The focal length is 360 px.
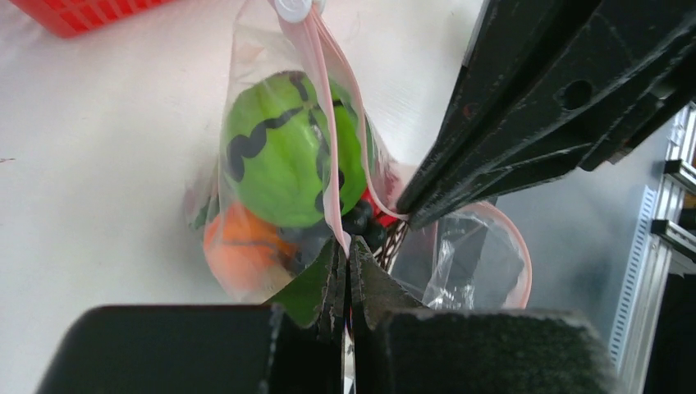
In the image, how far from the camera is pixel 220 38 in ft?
1.267

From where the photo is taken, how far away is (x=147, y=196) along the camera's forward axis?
0.357m

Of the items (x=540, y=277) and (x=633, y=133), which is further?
(x=540, y=277)

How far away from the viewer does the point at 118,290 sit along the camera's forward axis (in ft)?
1.132

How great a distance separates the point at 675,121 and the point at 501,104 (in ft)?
2.936

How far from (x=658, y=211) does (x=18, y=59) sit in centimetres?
100.7

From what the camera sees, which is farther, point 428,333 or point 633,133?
point 633,133

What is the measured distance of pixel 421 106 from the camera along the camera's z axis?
1.593ft

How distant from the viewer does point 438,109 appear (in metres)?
0.497

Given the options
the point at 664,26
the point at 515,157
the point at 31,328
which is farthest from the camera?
the point at 31,328

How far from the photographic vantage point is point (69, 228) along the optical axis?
13.04 inches

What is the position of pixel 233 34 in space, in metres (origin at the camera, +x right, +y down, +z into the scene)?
(-0.131, -0.186, 0.389)

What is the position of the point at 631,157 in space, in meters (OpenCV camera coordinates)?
(0.539, -0.093, 0.689)

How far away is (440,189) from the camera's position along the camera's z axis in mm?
148

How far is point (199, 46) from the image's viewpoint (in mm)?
378

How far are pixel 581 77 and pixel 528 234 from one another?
51.2cm

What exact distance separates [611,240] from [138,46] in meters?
0.785
